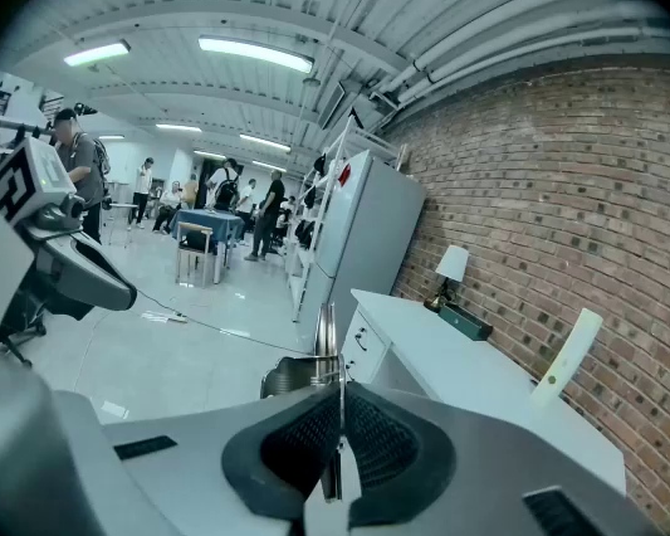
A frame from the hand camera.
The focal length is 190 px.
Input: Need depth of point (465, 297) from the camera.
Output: 920 millimetres.
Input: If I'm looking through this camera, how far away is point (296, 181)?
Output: 4297 millimetres.
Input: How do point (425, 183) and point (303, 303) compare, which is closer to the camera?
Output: Point (425, 183).
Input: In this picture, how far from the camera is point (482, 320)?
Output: 797 millimetres.
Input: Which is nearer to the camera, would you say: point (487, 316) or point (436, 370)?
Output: Point (436, 370).
